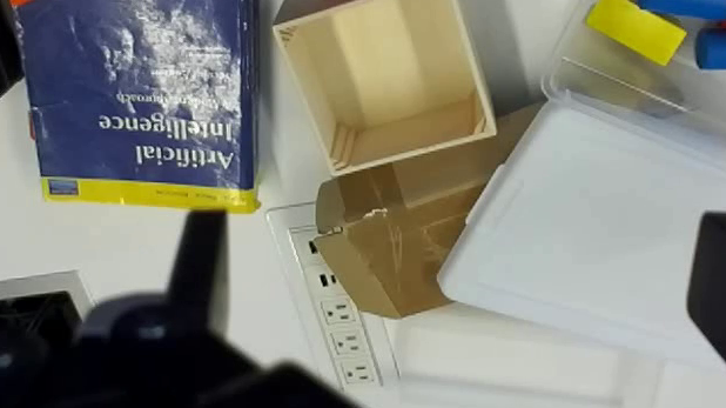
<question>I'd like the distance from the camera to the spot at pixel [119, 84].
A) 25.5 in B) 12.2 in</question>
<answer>A) 25.5 in</answer>
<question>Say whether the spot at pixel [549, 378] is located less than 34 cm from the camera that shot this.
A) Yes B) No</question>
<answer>B) No</answer>
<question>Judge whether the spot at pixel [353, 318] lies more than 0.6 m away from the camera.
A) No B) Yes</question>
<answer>B) Yes</answer>
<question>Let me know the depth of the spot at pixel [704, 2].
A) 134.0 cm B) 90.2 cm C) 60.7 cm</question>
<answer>C) 60.7 cm</answer>
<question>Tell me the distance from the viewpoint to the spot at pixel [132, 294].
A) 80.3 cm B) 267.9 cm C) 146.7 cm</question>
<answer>A) 80.3 cm</answer>
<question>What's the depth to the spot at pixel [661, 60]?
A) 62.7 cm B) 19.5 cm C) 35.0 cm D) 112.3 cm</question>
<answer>A) 62.7 cm</answer>
